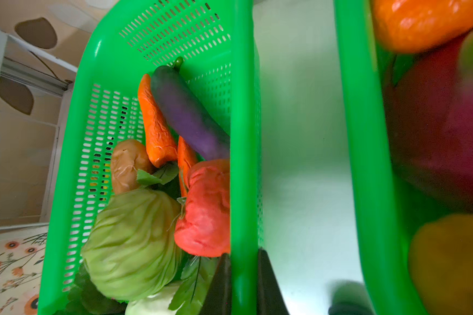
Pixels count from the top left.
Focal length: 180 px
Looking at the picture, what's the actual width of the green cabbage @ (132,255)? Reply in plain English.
The physical width of the green cabbage @ (132,255) comes out to 8.2cm.
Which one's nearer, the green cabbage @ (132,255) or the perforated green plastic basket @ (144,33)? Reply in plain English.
Of the green cabbage @ (132,255) and the perforated green plastic basket @ (144,33), the camera is closer to the green cabbage.
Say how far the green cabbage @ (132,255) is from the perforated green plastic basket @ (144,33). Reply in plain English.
The real-world distance between the green cabbage @ (132,255) and the perforated green plastic basket @ (144,33) is approximately 23.2cm.
